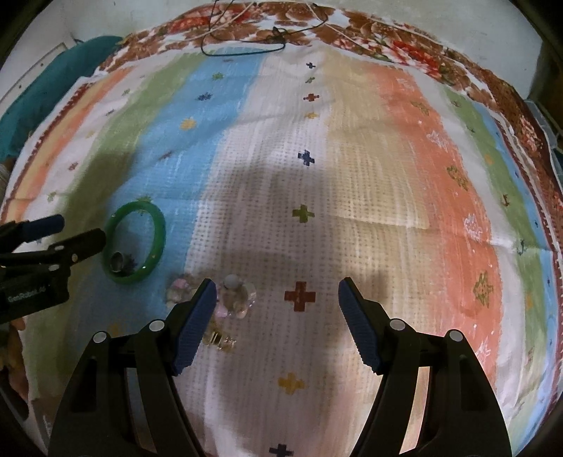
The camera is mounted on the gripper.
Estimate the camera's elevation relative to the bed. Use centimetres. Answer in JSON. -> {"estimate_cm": 14.1}
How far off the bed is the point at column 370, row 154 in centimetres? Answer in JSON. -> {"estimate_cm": 0.0}
